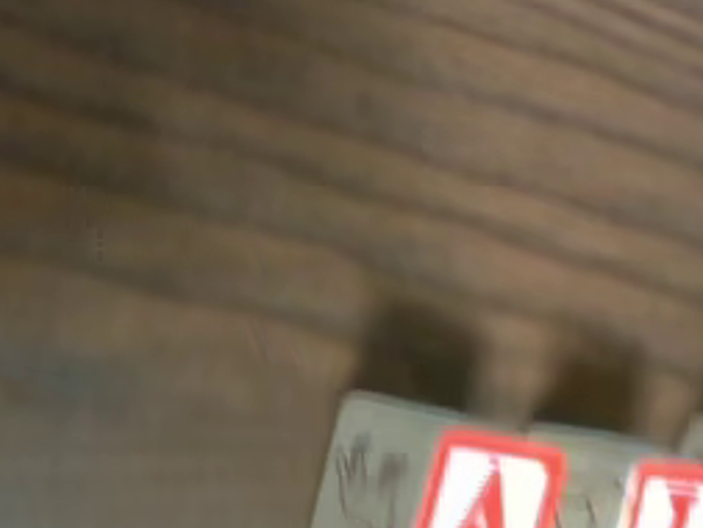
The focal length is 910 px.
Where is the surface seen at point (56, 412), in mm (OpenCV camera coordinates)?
(-49, 24, 143)

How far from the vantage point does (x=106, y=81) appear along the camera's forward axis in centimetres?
14.4

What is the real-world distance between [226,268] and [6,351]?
0.040m

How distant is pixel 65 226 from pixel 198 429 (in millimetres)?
43

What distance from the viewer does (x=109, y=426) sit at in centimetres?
14.8

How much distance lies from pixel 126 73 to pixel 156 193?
0.065 ft

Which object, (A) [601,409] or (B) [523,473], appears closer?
(B) [523,473]

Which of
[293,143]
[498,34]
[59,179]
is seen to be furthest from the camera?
[498,34]

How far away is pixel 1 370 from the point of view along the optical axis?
0.452ft

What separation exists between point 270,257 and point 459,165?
4.5 cm

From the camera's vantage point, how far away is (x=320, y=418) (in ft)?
0.560

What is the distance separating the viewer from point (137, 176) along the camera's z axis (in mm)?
148

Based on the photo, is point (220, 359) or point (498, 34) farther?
point (498, 34)

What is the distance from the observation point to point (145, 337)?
5.93 inches

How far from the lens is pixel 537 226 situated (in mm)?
196

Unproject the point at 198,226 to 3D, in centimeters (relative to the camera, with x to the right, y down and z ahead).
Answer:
(-2.7, -0.6, 15.4)

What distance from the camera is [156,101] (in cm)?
14.9

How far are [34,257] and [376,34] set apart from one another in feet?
0.245

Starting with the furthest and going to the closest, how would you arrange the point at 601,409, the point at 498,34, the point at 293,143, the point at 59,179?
1. the point at 601,409
2. the point at 498,34
3. the point at 293,143
4. the point at 59,179

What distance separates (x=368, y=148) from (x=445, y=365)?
4.7 cm

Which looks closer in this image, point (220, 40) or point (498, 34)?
point (220, 40)

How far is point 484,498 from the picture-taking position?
15.5 centimetres

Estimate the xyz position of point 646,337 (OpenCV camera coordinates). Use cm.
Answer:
(6.7, 1.7, 21.7)
